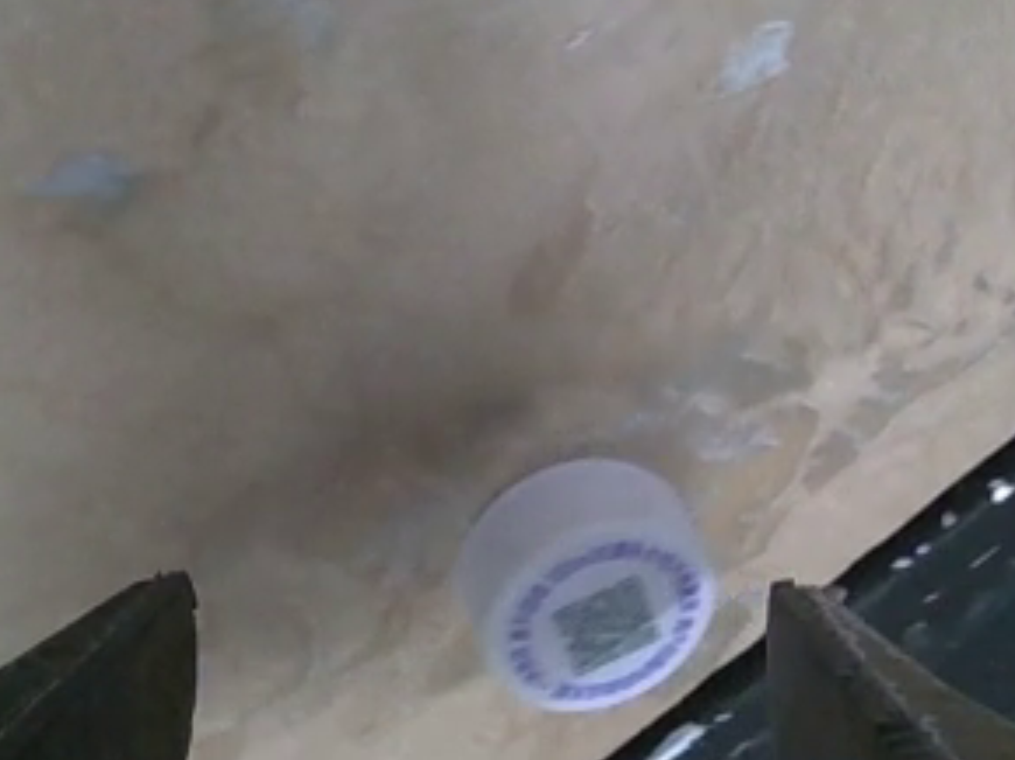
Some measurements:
Report the depth value at the white cap.
Approximately 6.2 inches.
Judging by the image, how wide do you think the white cap is?
Approximately 1.1 inches.
